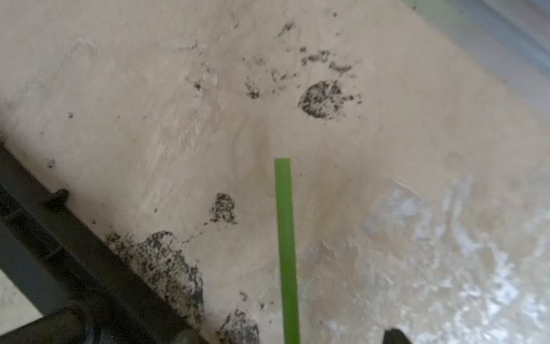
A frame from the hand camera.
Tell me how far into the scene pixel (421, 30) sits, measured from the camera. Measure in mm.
Approximately 127 mm.
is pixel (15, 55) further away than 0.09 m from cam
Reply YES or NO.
YES.
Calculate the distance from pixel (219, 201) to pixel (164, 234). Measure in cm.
Somewhere around 2.8 cm.
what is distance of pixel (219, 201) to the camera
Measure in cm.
It's 14.4 cm away.
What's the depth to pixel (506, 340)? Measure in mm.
Estimated at 117 mm.
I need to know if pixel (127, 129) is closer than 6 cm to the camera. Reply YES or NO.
NO.
